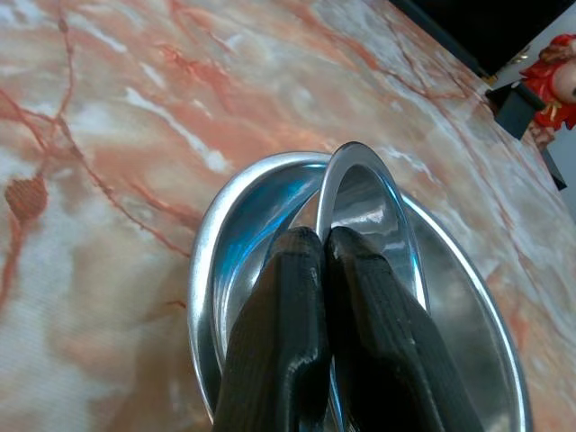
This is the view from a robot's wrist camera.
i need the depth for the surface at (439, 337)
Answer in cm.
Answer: 6.3
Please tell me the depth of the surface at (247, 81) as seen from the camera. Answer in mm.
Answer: 273
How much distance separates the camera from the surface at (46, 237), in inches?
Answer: 5.5
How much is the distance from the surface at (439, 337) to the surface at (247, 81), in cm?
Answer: 25.0
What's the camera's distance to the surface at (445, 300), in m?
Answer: 0.198
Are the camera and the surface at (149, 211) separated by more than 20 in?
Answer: no
